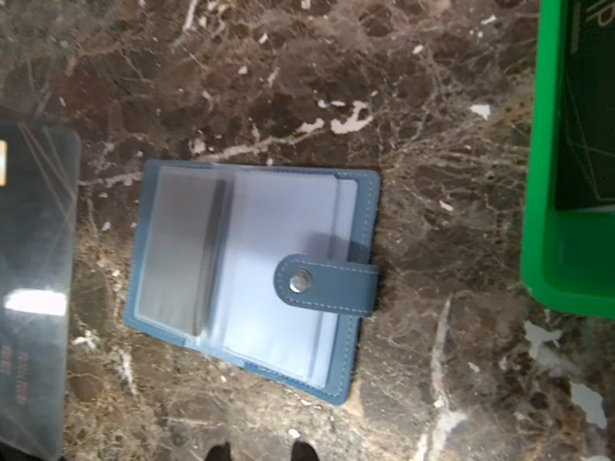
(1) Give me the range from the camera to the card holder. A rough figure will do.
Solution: 211 mm
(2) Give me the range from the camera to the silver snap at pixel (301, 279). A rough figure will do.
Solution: 172 mm
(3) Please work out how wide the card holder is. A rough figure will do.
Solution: 102 mm
